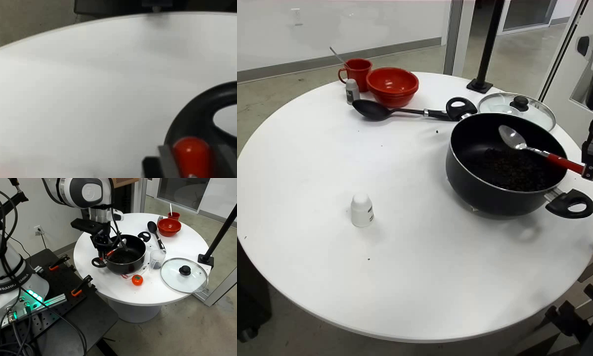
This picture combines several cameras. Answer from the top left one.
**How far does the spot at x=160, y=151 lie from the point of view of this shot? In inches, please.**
6.4

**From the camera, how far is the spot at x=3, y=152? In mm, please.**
329

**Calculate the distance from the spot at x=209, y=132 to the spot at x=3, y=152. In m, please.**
0.193

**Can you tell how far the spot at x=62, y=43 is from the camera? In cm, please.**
31.5

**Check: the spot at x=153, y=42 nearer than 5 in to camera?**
Nope.

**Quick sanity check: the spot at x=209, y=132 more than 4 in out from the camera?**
Yep.

